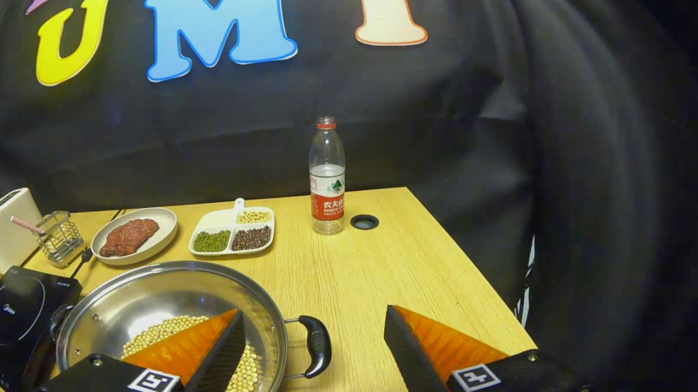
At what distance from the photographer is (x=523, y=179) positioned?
58.9cm

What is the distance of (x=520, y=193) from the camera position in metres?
0.606

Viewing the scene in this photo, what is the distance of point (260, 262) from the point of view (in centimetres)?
41.9

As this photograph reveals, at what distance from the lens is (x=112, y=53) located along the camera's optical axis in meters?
0.403

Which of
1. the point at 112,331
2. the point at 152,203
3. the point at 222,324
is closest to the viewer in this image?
the point at 222,324

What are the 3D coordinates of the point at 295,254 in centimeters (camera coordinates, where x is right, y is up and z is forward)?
(-8.7, -11.1, 44.2)

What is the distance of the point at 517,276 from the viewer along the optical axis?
652mm

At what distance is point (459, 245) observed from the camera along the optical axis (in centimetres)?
70.6

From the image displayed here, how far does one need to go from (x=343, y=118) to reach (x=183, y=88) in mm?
382

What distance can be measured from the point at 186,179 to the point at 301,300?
468mm

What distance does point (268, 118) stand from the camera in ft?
1.870

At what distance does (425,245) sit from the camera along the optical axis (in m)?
0.455

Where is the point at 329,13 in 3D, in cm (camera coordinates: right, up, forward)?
(-2.4, 46.9, 49.0)

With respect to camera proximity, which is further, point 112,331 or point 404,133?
point 404,133

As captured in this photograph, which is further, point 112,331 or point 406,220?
point 406,220

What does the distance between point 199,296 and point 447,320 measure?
319 mm

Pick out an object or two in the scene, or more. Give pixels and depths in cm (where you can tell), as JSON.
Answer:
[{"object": "water bottle", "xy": [327, 178]}, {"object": "beans", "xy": [240, 374]}, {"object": "divided dish", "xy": [231, 232], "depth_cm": 47.3}, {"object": "wire holder", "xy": [61, 236]}]
